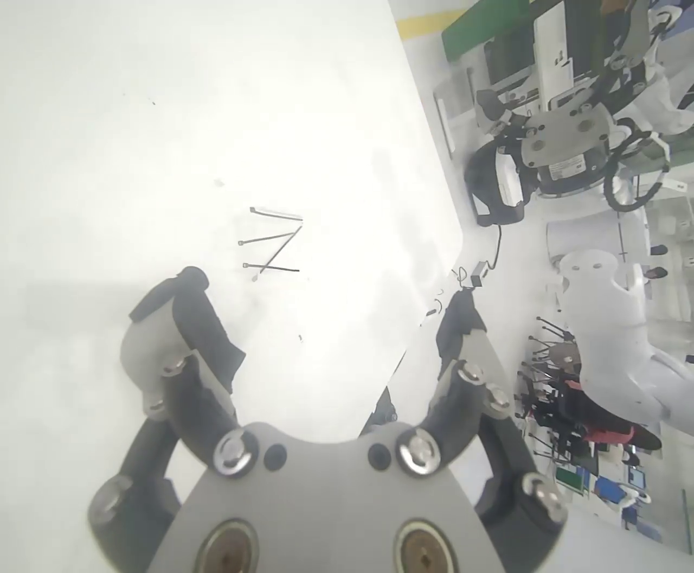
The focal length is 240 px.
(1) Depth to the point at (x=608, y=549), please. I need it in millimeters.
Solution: approximately 2791 mm
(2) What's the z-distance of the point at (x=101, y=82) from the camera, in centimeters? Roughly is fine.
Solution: approximately 20 cm
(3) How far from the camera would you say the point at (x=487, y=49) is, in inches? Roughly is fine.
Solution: approximately 85 in
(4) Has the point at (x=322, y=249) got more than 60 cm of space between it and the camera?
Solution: nope
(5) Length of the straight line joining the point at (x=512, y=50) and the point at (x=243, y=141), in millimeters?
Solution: approximately 2843 mm
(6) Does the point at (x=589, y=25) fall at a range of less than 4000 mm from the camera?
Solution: yep
